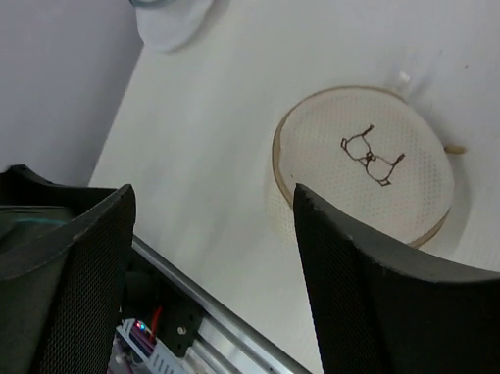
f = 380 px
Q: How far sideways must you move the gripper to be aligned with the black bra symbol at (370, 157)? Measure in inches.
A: right by 5.7 inches
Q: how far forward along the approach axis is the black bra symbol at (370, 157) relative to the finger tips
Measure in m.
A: 0.136 meters
